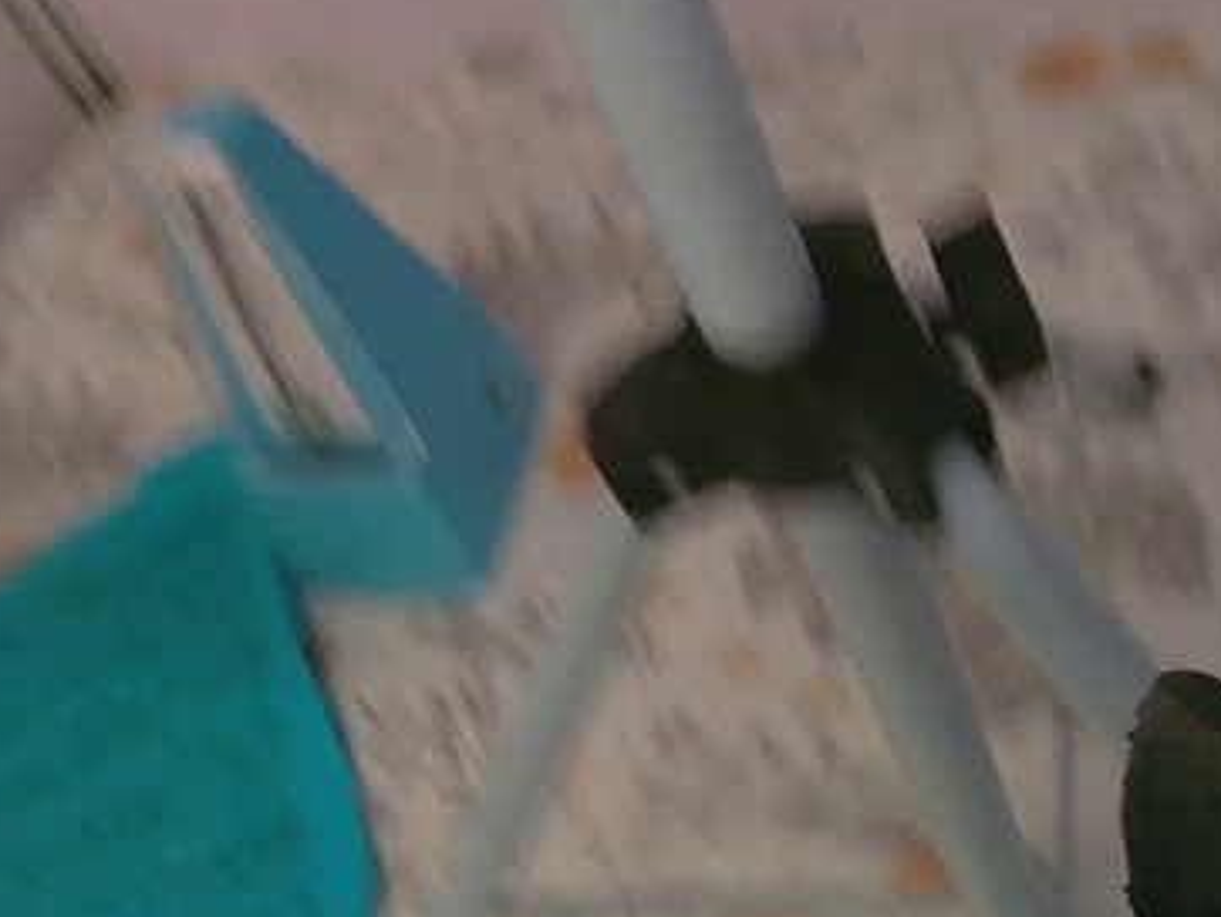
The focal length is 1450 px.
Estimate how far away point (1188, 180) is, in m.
0.558
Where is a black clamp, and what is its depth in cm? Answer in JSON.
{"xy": [841, 416], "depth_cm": 20.3}
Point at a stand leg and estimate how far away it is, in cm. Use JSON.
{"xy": [959, 820], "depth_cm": 30.0}
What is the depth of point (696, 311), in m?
0.210
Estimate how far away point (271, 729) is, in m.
0.542
